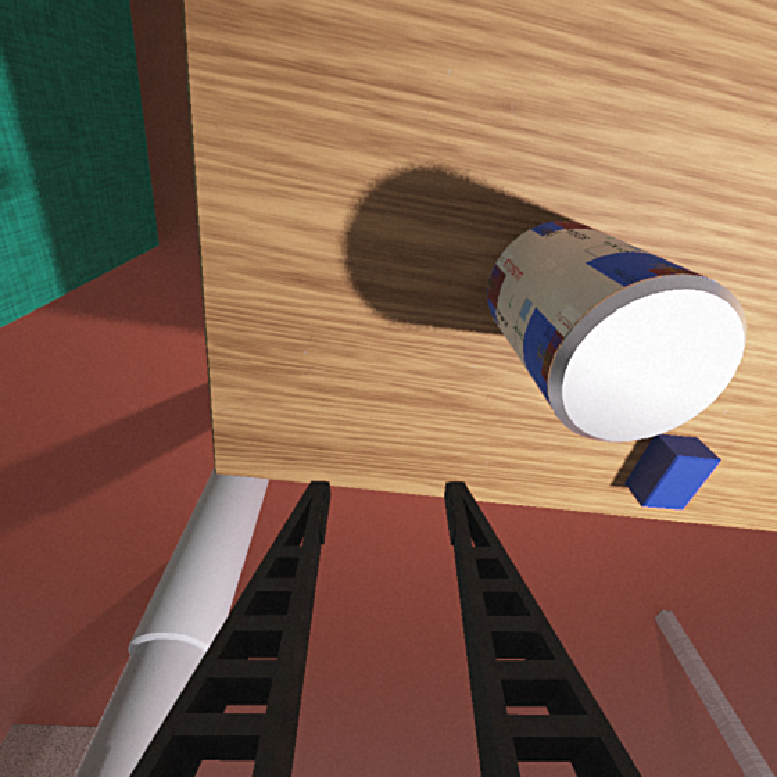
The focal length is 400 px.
remaining fingertip advance to the block? Tell me briefly. Close to 11.4 centimetres.
remaining fingertip advance to the can? Tell me briefly. Close to 4.0 centimetres.
remaining fingertip advance to the point at (416, 469)? Tell me briefly. Close to 13.4 centimetres.
remaining fingertip advance to the point at (403, 53)? Tell me briefly. Close to 15.5 centimetres.
remaining fingertip advance to the point at (400, 450)? Tell me briefly. Close to 13.6 centimetres.
